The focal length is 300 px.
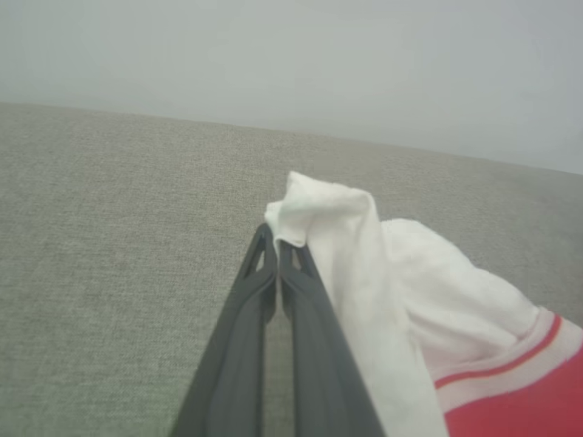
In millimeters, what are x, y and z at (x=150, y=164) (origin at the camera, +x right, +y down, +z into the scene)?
(-115, -45, 240)

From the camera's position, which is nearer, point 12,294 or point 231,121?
point 12,294

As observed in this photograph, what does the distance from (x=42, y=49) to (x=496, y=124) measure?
78.3 cm

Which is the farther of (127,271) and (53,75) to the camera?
(53,75)

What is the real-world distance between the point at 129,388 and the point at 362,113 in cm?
51.4

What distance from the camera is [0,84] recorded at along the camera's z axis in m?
0.423

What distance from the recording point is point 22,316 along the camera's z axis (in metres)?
0.136

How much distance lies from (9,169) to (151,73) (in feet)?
0.973

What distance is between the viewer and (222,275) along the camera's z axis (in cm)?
17.3

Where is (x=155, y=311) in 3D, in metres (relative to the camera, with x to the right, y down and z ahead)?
(-0.069, 0.047, 0.151)

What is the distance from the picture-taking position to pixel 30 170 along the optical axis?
0.689 ft

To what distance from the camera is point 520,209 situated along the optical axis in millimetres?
299

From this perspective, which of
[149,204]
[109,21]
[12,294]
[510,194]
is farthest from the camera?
[109,21]

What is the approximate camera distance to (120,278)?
160 mm

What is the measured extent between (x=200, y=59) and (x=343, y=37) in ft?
0.714

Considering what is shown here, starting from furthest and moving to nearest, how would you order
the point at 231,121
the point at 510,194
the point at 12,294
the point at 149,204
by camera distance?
the point at 231,121 → the point at 510,194 → the point at 149,204 → the point at 12,294

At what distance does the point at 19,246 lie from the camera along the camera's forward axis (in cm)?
16.2

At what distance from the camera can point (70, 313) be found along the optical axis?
142mm

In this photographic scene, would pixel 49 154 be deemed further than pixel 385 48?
No

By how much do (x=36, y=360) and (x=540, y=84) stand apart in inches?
30.00

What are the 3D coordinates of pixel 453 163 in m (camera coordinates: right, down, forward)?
(0.198, -0.068, 0.360)

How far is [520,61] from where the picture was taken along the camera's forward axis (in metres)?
0.488

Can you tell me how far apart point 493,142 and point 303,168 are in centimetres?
53.0
